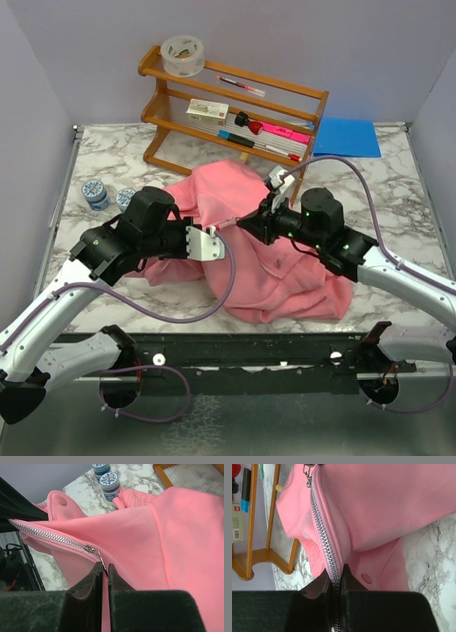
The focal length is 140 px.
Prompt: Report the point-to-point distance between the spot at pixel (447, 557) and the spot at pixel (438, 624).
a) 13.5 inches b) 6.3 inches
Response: b)

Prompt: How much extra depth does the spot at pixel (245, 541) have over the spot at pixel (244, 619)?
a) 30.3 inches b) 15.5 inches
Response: b)

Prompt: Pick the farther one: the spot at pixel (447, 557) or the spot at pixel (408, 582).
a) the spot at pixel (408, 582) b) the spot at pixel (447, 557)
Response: a)

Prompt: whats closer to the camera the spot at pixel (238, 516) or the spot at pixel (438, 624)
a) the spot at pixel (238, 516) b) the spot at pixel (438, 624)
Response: b)

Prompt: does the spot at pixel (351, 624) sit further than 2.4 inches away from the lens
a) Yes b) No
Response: b)

